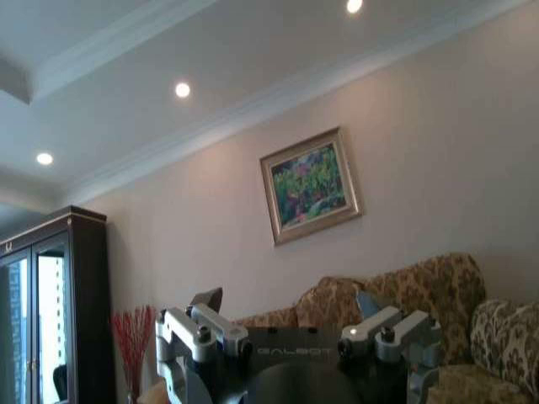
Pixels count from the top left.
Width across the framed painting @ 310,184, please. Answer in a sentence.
That'd be about 79 cm.
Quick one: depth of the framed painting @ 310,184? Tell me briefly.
Estimated at 254 cm.
